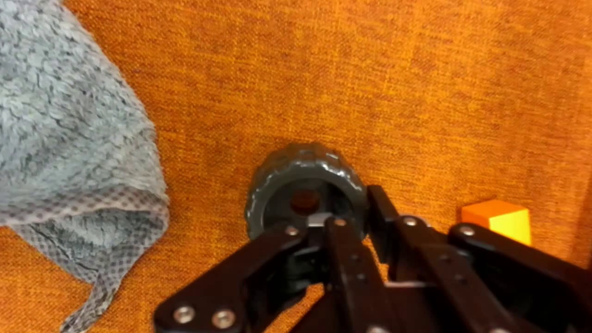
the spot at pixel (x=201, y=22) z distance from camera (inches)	6.9
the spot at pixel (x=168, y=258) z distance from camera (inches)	7.6
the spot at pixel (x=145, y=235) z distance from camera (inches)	6.4
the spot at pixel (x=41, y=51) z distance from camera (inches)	5.4
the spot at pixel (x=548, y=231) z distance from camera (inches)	9.2
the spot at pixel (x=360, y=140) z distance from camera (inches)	7.8
